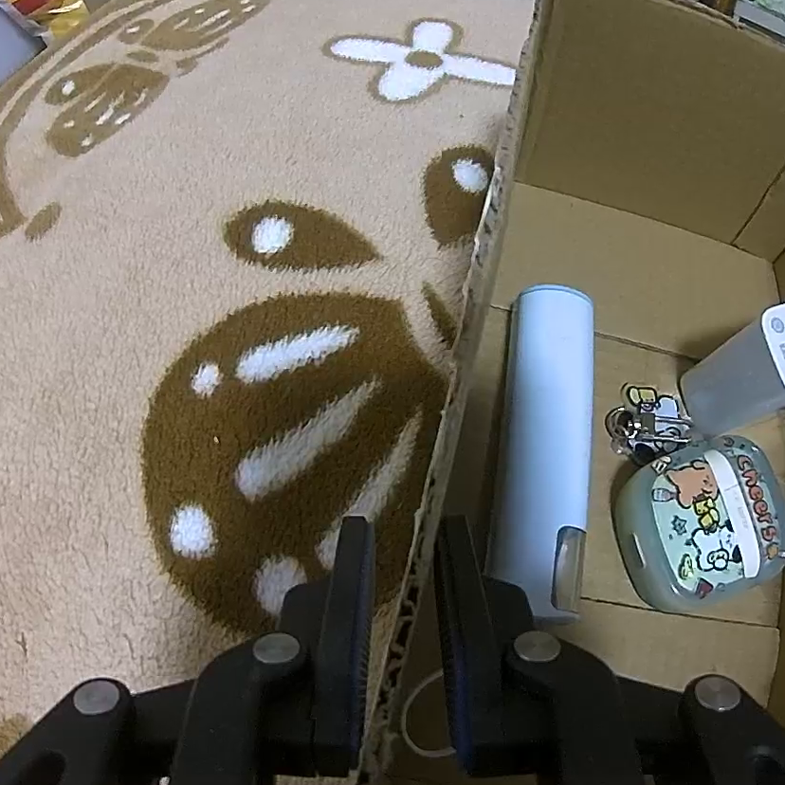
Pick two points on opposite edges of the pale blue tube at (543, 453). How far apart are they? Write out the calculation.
True size ~ 2.7 cm
Edge pixels: (499, 449), (590, 458)
Size in the image = sqrt((590 - 499)**2 + (458 - 449)**2) = 91 px
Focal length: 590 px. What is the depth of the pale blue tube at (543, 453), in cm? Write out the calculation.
Distance from the camera = focal length * true size / size in the image = 590 * 2.7 / 91 = 17.5 cm
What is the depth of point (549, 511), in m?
0.156
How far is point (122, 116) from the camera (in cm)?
27.6
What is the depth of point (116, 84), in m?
0.296
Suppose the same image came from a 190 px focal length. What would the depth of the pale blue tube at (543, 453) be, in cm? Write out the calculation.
Distance from the camera = focal length * true size / size in the image = 190 * 2.7 / 91 = 5.6 cm
